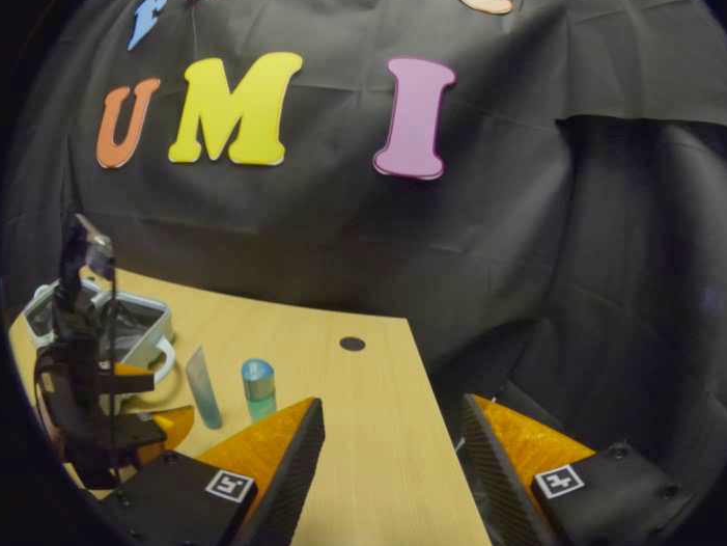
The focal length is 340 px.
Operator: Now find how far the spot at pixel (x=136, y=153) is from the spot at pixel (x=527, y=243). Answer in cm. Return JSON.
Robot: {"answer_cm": 108}
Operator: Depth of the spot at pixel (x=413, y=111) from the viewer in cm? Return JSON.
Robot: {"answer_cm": 70}
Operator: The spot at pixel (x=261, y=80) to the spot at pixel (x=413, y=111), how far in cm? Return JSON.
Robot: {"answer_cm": 38}
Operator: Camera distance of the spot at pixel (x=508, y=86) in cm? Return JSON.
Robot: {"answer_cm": 69}
